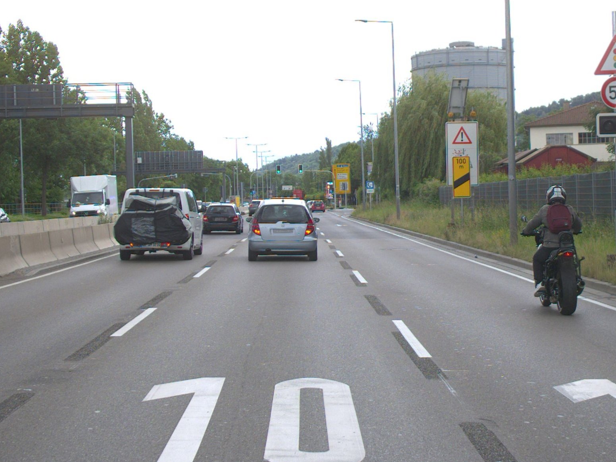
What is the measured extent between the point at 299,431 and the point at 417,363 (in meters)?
3.78

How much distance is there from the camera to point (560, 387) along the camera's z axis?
1096 cm

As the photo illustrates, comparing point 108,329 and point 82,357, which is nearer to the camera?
point 82,357

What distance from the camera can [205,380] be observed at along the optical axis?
37.2ft

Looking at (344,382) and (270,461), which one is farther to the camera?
(344,382)

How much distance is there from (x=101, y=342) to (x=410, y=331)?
3550 mm

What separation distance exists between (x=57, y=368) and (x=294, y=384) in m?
2.35

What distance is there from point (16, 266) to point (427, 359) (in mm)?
16334

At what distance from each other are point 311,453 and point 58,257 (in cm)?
2482

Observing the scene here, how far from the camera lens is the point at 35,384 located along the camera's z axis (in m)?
11.2

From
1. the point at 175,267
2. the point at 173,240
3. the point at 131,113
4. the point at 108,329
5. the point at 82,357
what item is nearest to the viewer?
the point at 82,357

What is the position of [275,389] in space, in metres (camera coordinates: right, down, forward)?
(-0.26, 1.26, 10.87)

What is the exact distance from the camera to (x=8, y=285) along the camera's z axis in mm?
24270

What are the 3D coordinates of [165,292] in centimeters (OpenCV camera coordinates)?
(-234, 100, 2233)

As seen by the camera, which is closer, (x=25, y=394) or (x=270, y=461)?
(x=270, y=461)

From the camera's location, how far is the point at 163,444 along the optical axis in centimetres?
849

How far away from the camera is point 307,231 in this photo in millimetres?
33253

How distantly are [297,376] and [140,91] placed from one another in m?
52.1

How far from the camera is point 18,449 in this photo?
27.3 ft

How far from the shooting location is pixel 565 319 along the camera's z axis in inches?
680

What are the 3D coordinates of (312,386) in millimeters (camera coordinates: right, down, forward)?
(39, 1265, 11113)

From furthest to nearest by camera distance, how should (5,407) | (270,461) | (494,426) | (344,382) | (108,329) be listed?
(108,329), (344,382), (5,407), (494,426), (270,461)

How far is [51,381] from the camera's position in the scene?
11.4 metres
